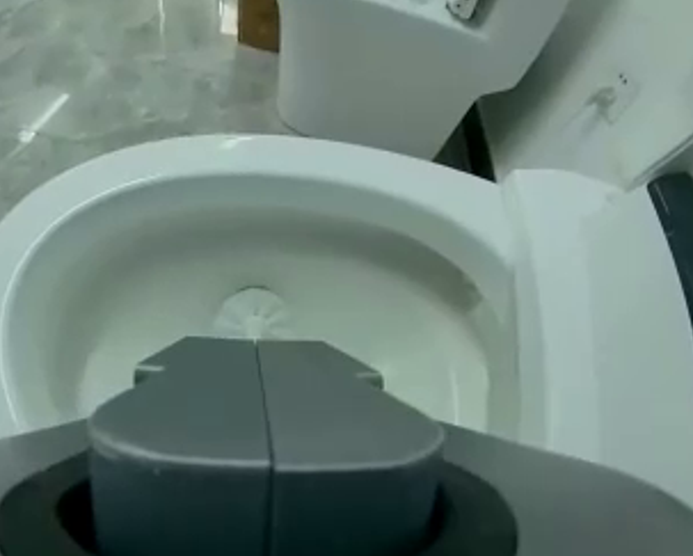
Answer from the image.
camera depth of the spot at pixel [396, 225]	30.3 centimetres
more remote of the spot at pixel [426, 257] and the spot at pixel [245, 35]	the spot at pixel [245, 35]
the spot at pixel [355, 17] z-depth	55.8 centimetres
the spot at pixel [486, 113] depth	93.1 centimetres
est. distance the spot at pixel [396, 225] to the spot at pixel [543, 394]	17.0 centimetres
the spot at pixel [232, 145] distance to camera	25.5 centimetres
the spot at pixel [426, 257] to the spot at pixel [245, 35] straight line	109.8 centimetres
